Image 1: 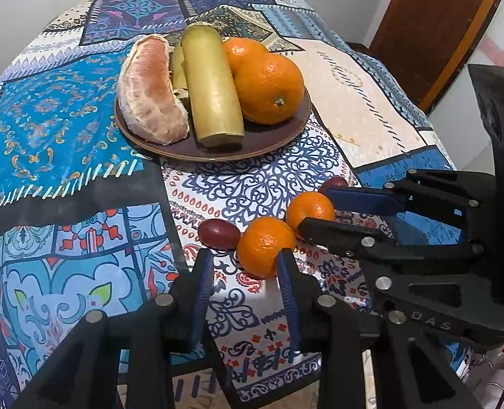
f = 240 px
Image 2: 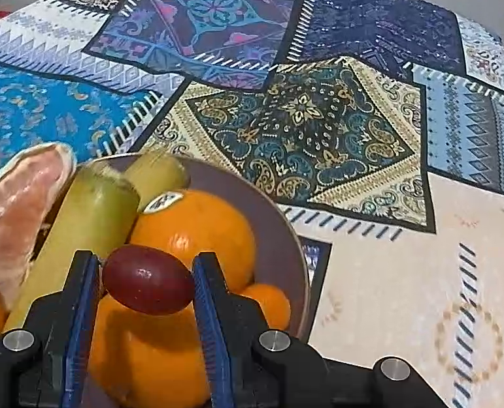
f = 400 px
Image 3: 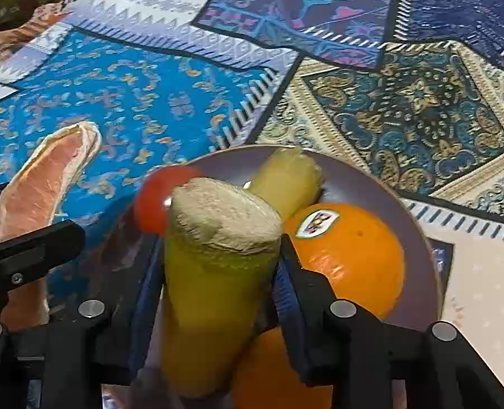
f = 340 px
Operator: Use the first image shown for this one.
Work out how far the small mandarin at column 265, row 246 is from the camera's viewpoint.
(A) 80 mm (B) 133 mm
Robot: B
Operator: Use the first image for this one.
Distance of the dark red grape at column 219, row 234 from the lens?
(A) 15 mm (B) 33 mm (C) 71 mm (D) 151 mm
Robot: D
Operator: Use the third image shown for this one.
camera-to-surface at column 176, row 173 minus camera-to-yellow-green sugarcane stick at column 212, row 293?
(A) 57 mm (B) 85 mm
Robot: B
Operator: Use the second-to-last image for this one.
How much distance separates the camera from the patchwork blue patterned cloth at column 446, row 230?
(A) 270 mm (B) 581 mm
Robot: A
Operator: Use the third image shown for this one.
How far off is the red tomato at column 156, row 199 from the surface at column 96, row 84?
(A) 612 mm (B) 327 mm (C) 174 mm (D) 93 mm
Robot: C
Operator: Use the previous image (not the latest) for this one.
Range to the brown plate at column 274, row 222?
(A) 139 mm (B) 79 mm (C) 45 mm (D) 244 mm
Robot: D
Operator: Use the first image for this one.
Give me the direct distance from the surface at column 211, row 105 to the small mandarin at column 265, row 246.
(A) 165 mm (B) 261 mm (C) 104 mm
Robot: C
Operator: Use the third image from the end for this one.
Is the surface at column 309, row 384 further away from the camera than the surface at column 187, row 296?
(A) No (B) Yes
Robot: B
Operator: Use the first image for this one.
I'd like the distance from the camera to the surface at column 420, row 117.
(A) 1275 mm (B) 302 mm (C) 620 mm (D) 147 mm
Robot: B
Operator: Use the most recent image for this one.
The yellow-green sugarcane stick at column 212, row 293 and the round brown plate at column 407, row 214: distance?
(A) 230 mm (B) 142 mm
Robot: B
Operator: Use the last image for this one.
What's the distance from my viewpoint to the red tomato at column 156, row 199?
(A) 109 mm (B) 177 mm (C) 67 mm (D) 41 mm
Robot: B
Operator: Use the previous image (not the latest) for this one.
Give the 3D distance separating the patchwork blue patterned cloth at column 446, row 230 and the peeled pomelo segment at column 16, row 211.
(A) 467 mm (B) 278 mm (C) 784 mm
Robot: B
